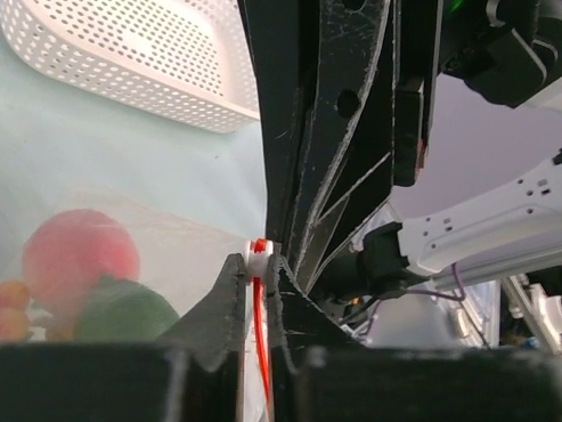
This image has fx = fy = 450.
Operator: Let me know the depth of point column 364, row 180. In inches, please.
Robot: 7.6 inches
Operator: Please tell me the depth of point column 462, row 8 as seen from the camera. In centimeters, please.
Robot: 22.3 centimeters
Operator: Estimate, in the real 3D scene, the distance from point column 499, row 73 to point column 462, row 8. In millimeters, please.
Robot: 43 millimeters
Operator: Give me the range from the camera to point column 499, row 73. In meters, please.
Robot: 0.243 meters
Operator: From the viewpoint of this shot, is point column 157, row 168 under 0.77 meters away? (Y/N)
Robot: Y
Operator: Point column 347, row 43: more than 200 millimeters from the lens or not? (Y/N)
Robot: N
